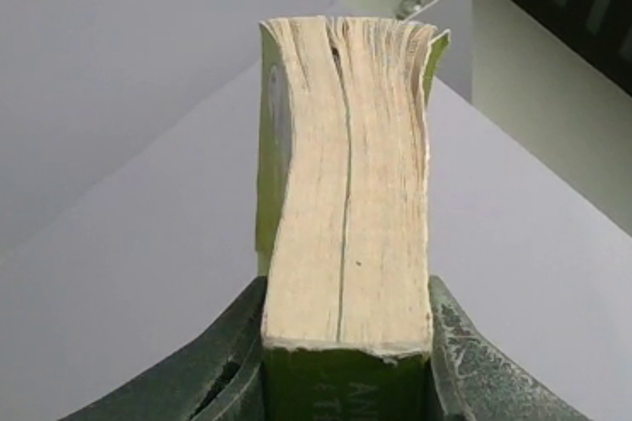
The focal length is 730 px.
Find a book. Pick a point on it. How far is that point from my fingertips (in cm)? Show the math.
Where the fingertips would meet: at (354, 292), depth ≈ 14.8 cm
Book: at (348, 69), depth ≈ 14.2 cm
Ahead = object depth - fingertip depth = 14.2 - 14.8 = -0.6 cm
Right of the fingertips ≈ -0.1 cm
Down from the fingertips ≈ -4.4 cm
Straight-line distance = √(ahead² + right² + down²) = √((-0.6)² + (-0.1)² + (-4.4)²) = 4.4 cm
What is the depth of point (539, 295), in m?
0.856
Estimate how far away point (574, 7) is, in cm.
283.6
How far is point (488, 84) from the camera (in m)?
2.792
